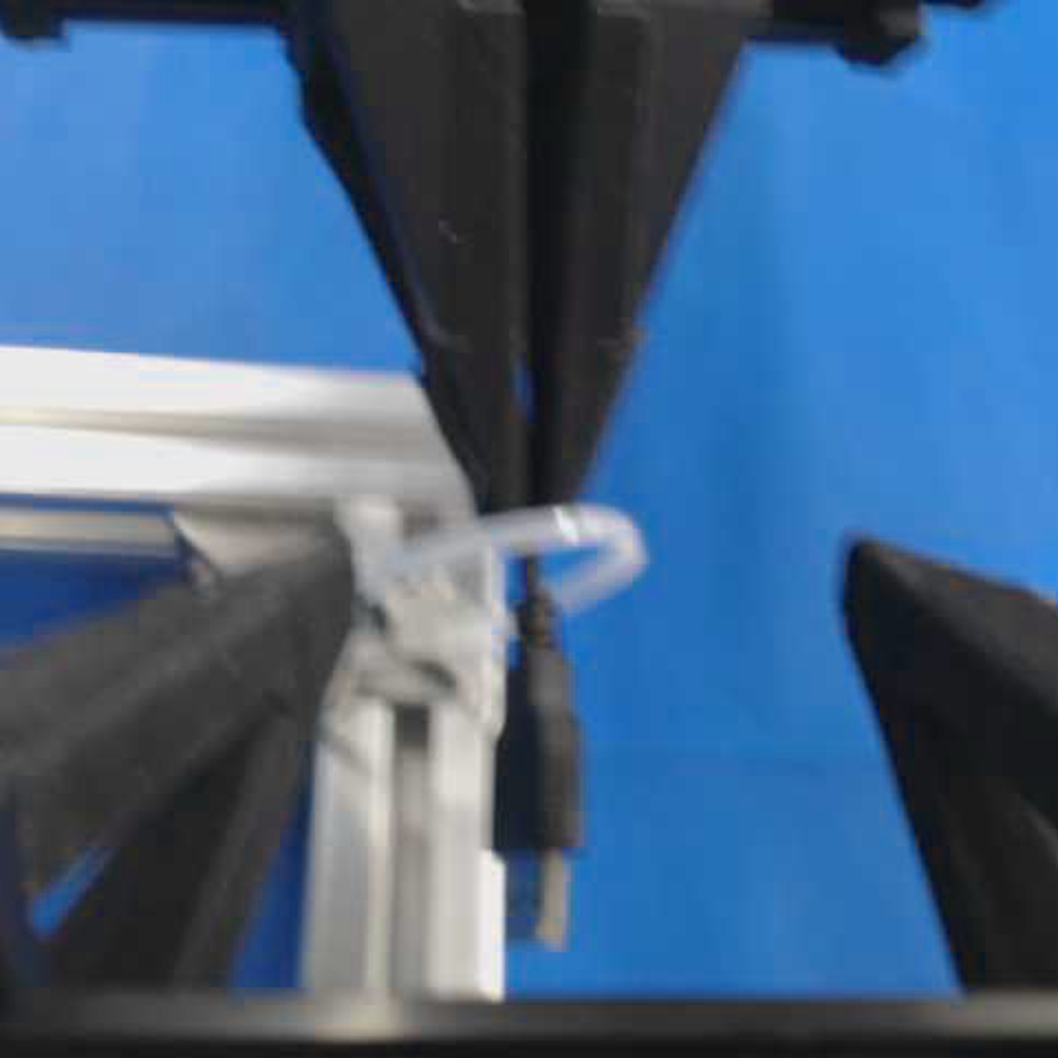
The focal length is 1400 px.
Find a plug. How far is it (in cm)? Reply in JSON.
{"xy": [541, 739], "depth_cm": 19.0}
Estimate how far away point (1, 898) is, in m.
0.080
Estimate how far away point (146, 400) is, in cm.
25.8
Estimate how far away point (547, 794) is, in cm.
18.7
